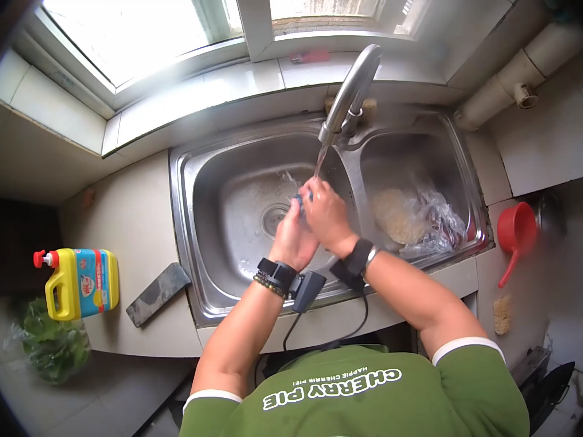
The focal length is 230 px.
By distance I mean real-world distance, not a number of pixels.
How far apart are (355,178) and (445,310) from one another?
32.9cm

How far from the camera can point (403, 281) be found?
27.9 cm

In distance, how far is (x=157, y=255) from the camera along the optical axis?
0.446 m

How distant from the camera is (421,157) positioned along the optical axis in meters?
0.555

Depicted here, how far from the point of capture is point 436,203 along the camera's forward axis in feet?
1.587

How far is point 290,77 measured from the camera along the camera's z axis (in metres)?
0.383

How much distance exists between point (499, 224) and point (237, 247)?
74.1 cm

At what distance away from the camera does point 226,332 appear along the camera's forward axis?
28.1 centimetres

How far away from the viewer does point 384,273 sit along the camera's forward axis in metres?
0.302

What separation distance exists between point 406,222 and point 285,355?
0.491 meters

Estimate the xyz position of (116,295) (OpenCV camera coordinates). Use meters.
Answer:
(-0.438, 0.183, 0.404)

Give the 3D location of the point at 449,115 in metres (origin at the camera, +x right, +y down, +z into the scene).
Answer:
(0.433, -0.295, 0.460)

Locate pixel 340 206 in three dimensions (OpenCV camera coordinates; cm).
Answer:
(8.2, -2.0, 37.1)

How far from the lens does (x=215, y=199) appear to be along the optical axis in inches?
23.23

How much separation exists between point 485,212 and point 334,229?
0.462 meters

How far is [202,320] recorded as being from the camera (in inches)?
16.66
